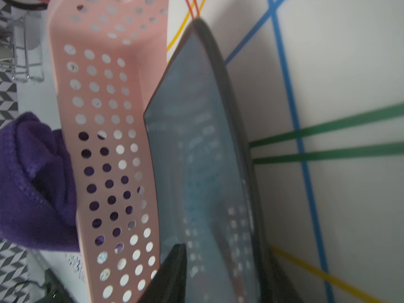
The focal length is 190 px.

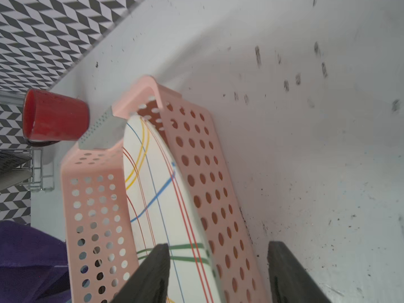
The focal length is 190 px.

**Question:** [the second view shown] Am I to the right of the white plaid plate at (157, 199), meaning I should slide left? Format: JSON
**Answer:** {"estimate": true}

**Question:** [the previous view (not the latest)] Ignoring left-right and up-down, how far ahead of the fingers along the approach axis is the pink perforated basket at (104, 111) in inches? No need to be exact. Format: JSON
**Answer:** {"estimate_in": 4}

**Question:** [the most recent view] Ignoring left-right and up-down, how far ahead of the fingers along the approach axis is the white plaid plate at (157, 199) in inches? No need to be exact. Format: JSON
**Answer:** {"estimate_in": 2}

